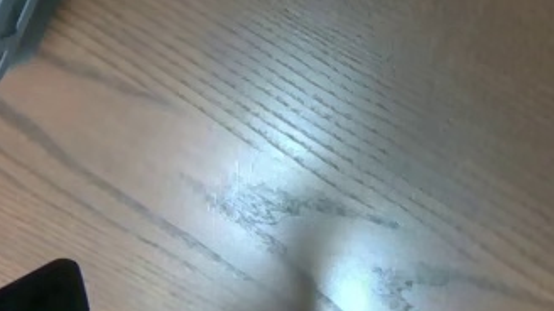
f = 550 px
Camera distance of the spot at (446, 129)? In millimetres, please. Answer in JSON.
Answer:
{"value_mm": 276}
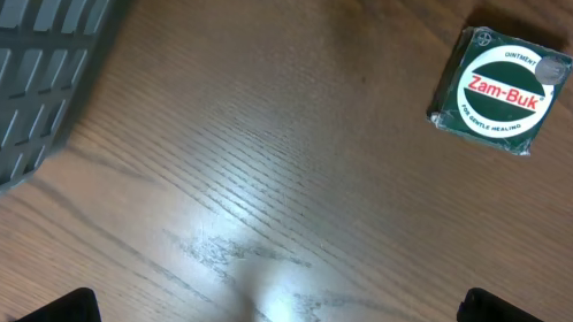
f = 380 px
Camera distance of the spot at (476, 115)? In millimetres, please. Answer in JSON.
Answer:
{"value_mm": 239}
